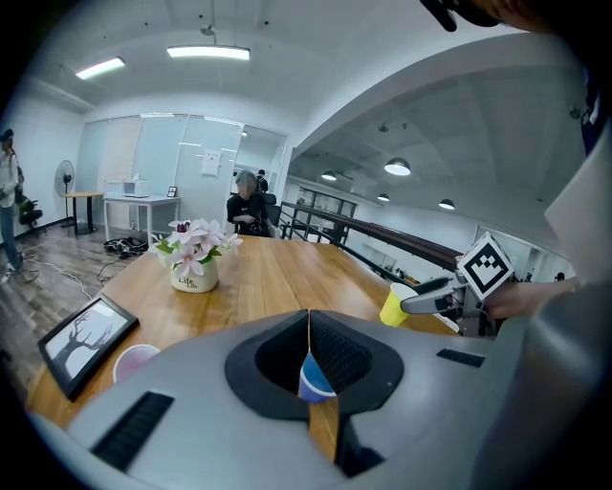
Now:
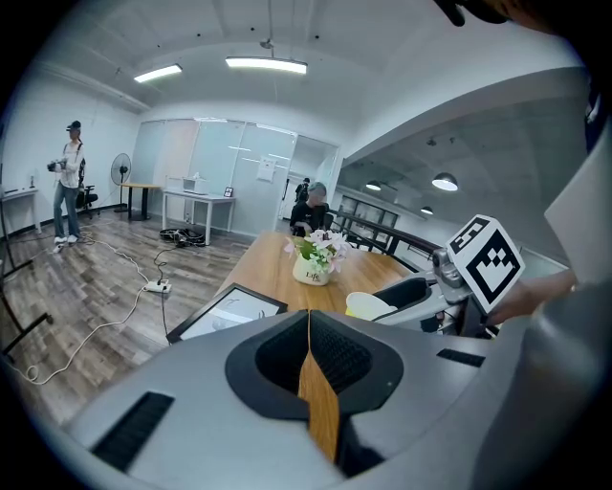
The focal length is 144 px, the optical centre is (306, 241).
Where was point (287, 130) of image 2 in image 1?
[233, 121]
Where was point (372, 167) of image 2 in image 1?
[327, 158]
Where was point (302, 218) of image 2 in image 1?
[239, 212]
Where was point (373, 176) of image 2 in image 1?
[328, 166]
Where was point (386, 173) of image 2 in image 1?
[342, 163]
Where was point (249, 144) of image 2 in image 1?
[192, 138]
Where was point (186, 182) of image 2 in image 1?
[127, 185]
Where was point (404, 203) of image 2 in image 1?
[360, 191]
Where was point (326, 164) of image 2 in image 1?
[277, 155]
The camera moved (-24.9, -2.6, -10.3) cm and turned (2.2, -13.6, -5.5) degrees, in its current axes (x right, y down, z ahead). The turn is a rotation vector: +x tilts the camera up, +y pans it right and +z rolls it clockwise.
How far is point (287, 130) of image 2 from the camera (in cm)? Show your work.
In image 1: (233, 121)
Lens distortion: too large to triangulate
Estimated depth ≈ 259.6 cm
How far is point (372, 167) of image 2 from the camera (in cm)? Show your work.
In image 1: (327, 158)
Lens distortion: too large to triangulate
Estimated depth ≈ 457.6 cm
